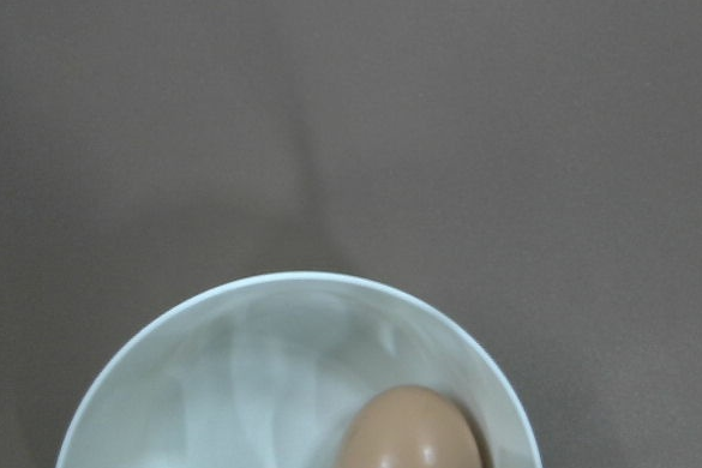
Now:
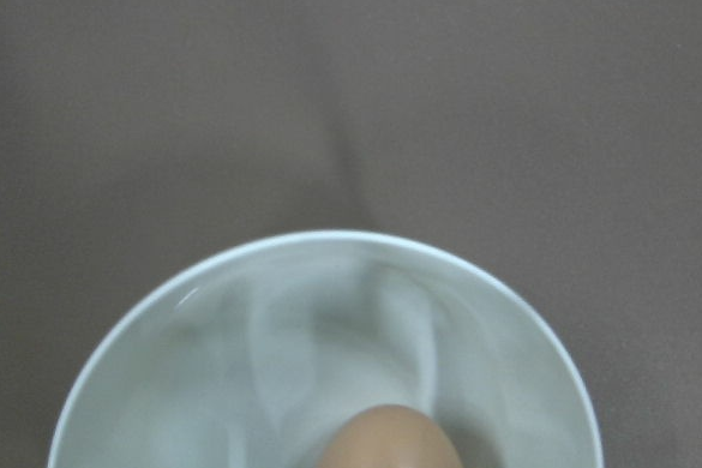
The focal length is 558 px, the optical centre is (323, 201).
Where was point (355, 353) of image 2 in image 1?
[353, 364]
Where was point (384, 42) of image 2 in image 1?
[379, 80]
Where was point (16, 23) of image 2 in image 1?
[42, 61]
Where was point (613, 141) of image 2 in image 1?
[588, 169]
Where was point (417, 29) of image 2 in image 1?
[409, 68]
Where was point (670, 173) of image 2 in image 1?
[639, 199]
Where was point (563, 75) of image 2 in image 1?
[542, 109]
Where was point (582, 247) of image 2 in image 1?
[560, 267]
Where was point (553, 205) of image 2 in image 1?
[534, 228]
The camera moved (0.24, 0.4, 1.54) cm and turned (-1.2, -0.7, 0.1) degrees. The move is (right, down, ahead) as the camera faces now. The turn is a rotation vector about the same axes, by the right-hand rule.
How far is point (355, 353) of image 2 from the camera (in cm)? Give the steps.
In image 1: (353, 364)
Lens distortion: small
Without the rotation = (353, 364) rotated by (1.2, 0.7, -0.1) degrees = (360, 351)
Shift in x = 360 - 355 = 5 px, too small to triangulate
Depth by eye ~ 16.4 cm
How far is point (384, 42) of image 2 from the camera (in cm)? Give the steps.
In image 1: (379, 80)
Lens distortion: small
Without the rotation = (379, 80) rotated by (1.2, 0.7, -0.1) degrees = (386, 67)
Shift in y = 67 - 42 = 25 px
Pixels from centre = 67 - 201 = -134 px
Depth = (focal length * move down - pixels from centre * move ahead) / shift = (558 * 0.4 - (-134) * 1.54) / 25 = (223.2 - (-206.36)) / 25 = 429.56 / 25 = 17.2 cm
